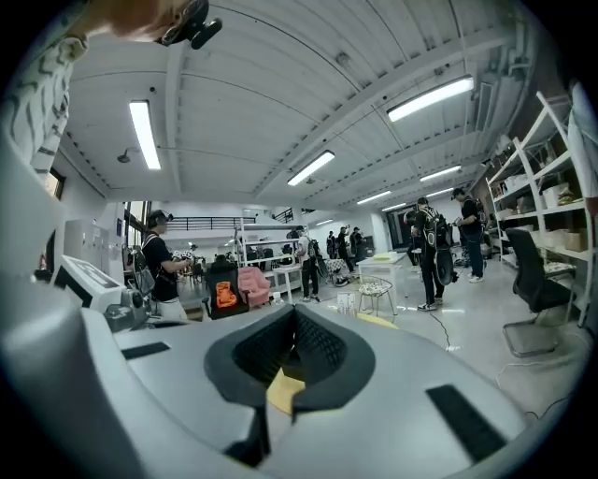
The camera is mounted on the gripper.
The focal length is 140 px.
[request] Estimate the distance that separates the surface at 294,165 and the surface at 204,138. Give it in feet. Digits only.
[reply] 5.7
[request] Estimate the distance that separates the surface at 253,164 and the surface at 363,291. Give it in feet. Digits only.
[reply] 9.5
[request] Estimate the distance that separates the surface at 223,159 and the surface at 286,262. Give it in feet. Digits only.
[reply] 11.8
